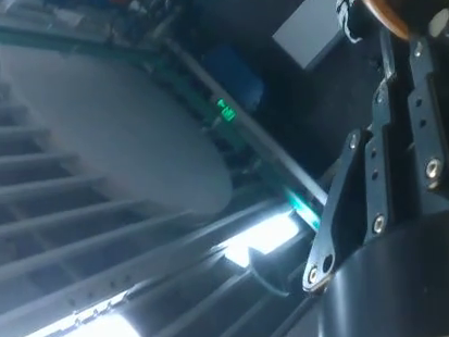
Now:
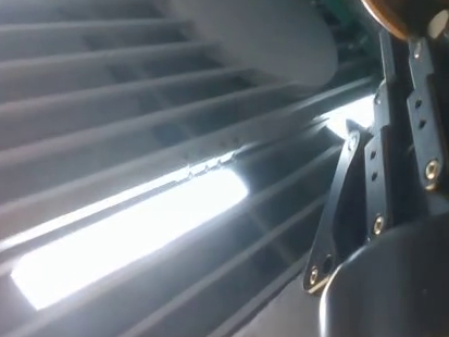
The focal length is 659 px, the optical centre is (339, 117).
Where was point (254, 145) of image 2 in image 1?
[148, 282]
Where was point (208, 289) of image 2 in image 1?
out of view
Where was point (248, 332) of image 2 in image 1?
out of view
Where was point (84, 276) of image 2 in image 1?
out of view
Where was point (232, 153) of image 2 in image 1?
[123, 294]
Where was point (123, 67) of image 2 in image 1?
out of view
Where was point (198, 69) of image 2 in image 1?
[83, 204]
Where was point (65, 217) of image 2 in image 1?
out of view
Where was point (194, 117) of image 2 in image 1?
[79, 258]
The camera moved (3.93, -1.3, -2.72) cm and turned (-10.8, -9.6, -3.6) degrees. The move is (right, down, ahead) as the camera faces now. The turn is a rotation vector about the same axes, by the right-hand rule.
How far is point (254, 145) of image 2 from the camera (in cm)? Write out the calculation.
In image 1: (148, 282)
Lens distortion: small
Without the rotation = (148, 282) rotated by (10.8, 9.6, 3.6) degrees = (261, 143)
Disparity in x = 261 − 254 = 7 px, too small to triangulate
Estimated depth ≈ 299.1 cm
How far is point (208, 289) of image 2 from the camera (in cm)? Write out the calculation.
In image 1: out of view, so can't triangulate
Estimated depth ≈ 244.8 cm
